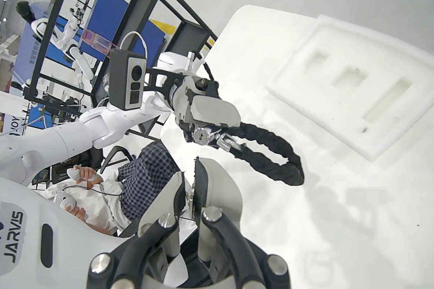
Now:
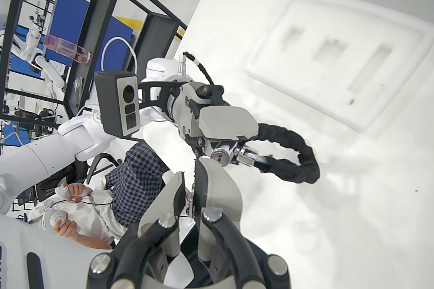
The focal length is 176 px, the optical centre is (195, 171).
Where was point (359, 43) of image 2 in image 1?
[380, 75]
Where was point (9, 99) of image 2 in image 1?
[39, 83]
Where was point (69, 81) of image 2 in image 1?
[99, 75]
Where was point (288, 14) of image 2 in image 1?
[314, 39]
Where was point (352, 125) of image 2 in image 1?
[363, 153]
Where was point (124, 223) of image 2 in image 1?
[129, 216]
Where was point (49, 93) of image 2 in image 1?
[77, 83]
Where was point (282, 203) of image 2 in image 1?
[284, 219]
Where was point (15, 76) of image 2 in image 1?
[49, 63]
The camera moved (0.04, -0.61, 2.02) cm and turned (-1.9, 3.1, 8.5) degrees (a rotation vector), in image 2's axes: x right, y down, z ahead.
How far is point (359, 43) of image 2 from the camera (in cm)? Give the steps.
Match in image 1: (380, 75)
Lens distortion: too large to triangulate
Depth by eye ≈ 29.4 cm
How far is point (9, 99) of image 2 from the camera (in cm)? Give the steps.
Match in image 1: (39, 83)
Lens distortion: too large to triangulate
Depth by eye ≈ 340.2 cm
